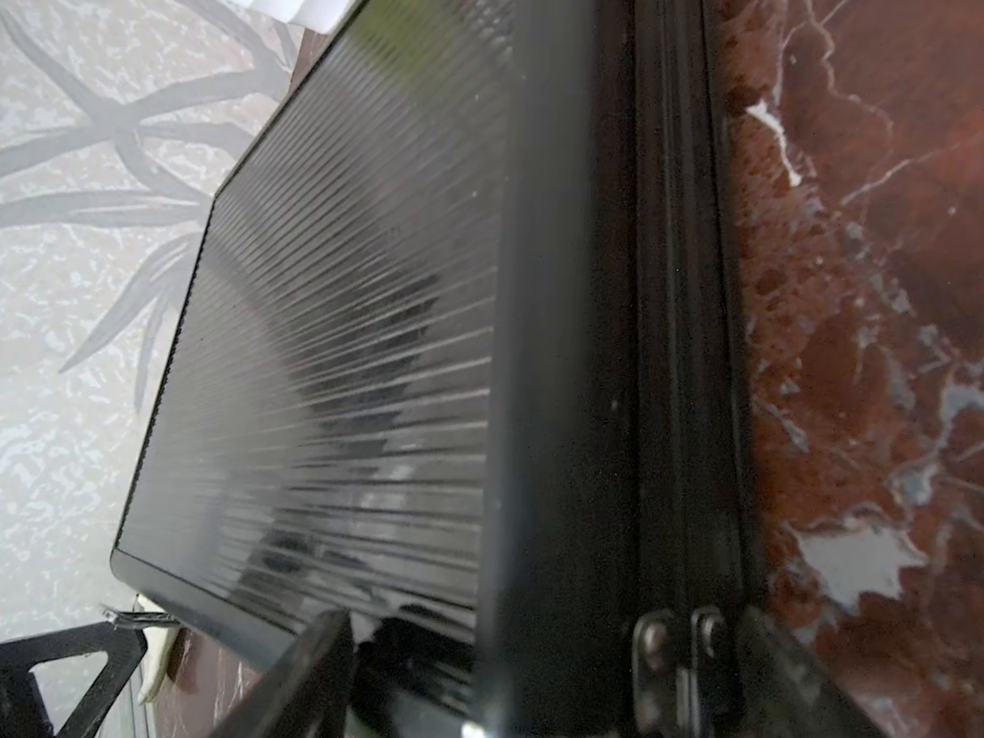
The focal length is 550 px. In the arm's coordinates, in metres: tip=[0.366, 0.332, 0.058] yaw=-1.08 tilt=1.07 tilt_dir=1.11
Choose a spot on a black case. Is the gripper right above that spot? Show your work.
Black case: pixel (446, 445)
Going straight down, the gripper lands at: (543, 636)
Offset right in the image ≈ -0.014 m
Offset up in the image ≈ 0.030 m
Image right, in the arm's axes = (cos(yaw), sin(yaw)) = (cos(-1.08), sin(-1.08)) = (0.471, -0.882)
Image up, in the arm's axes = (-sin(yaw), cos(yaw)) = (0.882, 0.471)
Move = offset right × image right + offset up × image up = -0.014 × (0.471, -0.882) + 0.030 × (0.882, 0.471) = (0.020, 0.026) m
Target = tip + move = (0.366, 0.332) + (0.020, 0.026) = (0.386, 0.358) m
Distance to move = √(0.020² + 0.026²) = 0.033 m
Lined up (within 0.02 m)? 0.033 ≥ 0.02, so no
